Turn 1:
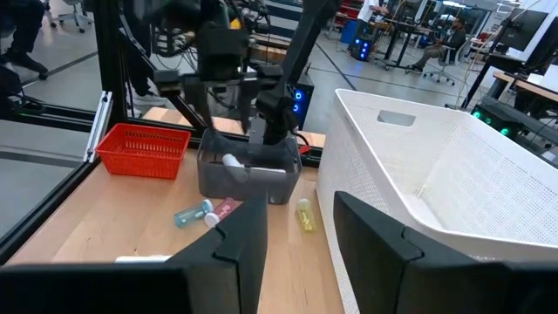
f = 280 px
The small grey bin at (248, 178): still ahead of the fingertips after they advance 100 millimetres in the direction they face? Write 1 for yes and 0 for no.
1
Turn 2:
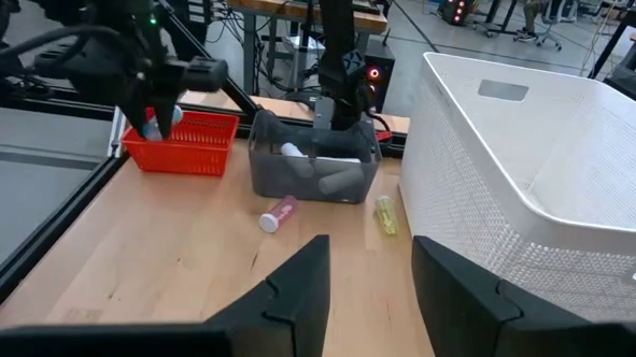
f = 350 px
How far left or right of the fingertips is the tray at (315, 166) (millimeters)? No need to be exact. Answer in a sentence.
Seen from the wrist camera, the tray at (315, 166) is offset from the fingertips by 51 millimetres left.
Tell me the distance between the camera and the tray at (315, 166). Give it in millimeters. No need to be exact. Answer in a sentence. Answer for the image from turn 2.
Along the camera's viewing axis, the tray at (315, 166) is 483 millimetres out.
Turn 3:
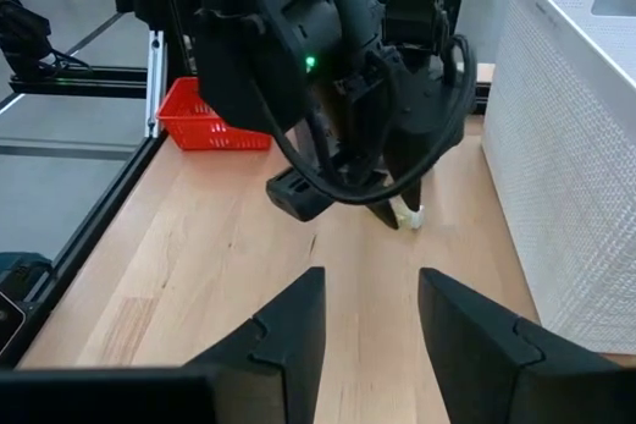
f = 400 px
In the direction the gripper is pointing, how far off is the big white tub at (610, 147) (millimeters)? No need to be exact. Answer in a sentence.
The fingertips would come level with the big white tub at (610, 147) after a forward move of 148 millimetres.
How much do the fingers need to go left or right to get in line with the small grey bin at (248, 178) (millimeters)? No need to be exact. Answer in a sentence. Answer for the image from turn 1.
Centering the tool tip on the small grey bin at (248, 178) calls for a sideways translation of 62 millimetres left.
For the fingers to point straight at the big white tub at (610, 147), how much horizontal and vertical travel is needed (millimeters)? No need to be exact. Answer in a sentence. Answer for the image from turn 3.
Lining the jaws up with the big white tub at (610, 147) requires a translation of 157 millimetres right and 12 millimetres up.
